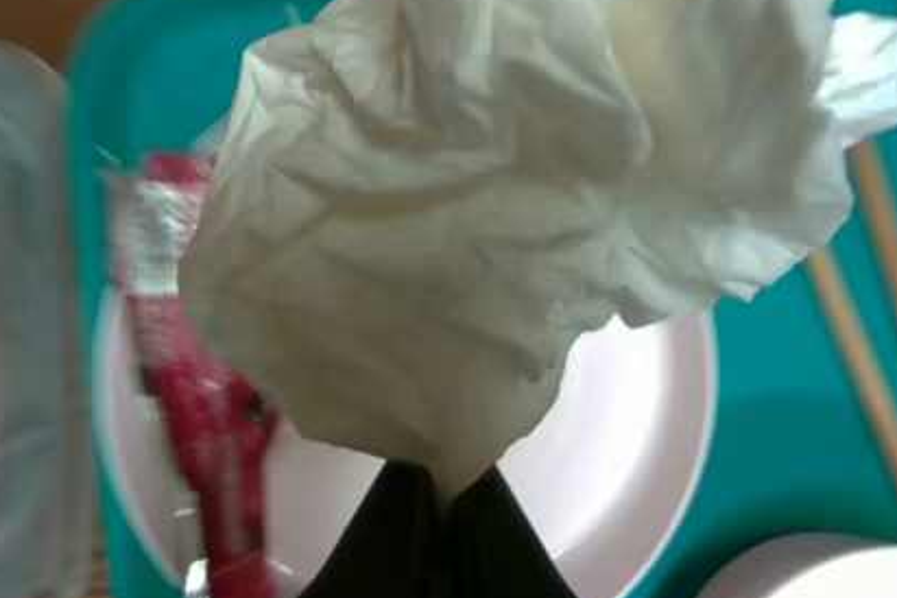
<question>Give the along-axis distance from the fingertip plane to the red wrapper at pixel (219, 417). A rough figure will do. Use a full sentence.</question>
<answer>The approach depth from the fingertips to the red wrapper at pixel (219, 417) is about 89 millimetres.</answer>
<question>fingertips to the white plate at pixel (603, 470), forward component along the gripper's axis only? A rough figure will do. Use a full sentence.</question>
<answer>Projected onto the approach axis, the distance from the fingertips to the white plate at pixel (603, 470) comes to 99 millimetres.</answer>
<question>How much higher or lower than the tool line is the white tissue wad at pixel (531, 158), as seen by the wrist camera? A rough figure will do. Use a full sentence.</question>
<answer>Looking through the wrist camera, the vertical separation between the gripper's forward line and the white tissue wad at pixel (531, 158) is 34 millimetres up.</answer>
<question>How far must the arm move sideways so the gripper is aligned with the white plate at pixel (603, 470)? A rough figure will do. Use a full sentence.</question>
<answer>The horizontal offset in the image from the tool tip to the white plate at pixel (603, 470) is 52 millimetres right.</answer>
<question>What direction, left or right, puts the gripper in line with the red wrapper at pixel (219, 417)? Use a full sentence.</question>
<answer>Relative to the end effector, the red wrapper at pixel (219, 417) falls on the left.</answer>
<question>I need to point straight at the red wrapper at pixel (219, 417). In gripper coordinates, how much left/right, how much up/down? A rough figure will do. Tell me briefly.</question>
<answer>Go 65 millimetres left and 70 millimetres down.</answer>
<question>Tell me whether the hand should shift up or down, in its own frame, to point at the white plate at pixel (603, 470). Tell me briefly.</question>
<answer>Go down.</answer>
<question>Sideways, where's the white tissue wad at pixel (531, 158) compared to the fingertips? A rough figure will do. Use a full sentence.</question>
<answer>To be in line with the white tissue wad at pixel (531, 158), the fingertips should slide 14 millimetres right.</answer>
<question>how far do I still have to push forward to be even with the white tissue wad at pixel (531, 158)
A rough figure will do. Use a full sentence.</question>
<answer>In the gripper's forward direction, the gap from the tips to the white tissue wad at pixel (531, 158) measures 29 millimetres.</answer>
